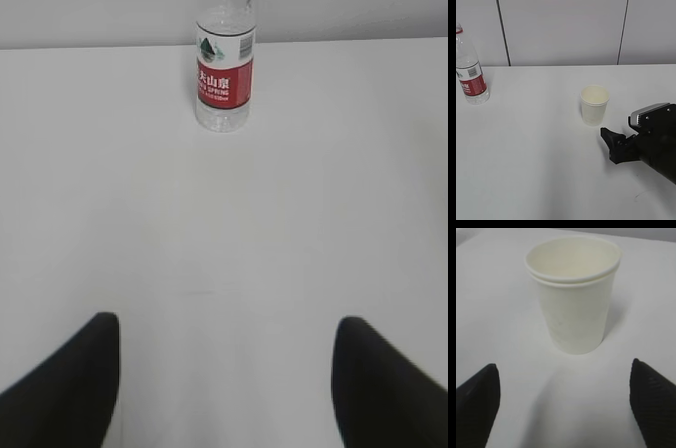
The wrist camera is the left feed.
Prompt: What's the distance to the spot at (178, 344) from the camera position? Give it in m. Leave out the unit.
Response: 0.375

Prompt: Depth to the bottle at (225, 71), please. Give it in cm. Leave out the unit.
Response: 49.2

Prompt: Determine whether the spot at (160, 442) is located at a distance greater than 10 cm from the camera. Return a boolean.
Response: True

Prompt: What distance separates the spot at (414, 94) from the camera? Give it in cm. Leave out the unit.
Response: 62.0

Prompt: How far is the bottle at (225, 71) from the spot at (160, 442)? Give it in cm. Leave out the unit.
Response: 34.8

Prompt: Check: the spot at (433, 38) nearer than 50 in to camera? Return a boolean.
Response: True

